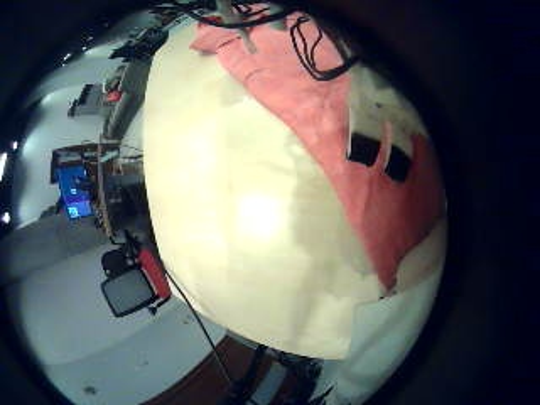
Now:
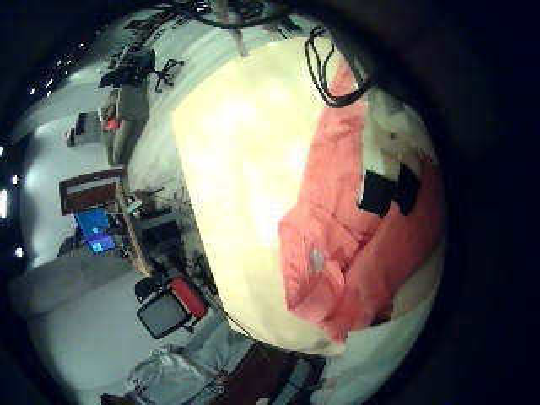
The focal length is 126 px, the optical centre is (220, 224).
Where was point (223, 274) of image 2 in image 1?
[153, 175]
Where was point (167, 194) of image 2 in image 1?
hidden
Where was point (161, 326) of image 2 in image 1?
[123, 303]
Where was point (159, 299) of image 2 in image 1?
[125, 273]
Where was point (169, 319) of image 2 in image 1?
[133, 297]
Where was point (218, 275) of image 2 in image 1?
[149, 184]
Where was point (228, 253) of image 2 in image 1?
[159, 133]
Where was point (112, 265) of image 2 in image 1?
[86, 235]
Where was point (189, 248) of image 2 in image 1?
hidden
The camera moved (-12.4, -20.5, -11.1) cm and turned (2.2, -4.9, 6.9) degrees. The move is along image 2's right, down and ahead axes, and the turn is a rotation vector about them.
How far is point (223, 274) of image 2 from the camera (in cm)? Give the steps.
Same point in image 1: (153, 175)
Lens distortion: too large to triangulate
Estimated depth ≈ 33.2 cm
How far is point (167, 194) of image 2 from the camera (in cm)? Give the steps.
Same point in image 1: hidden, so can't triangulate
Estimated depth ≈ 184.9 cm
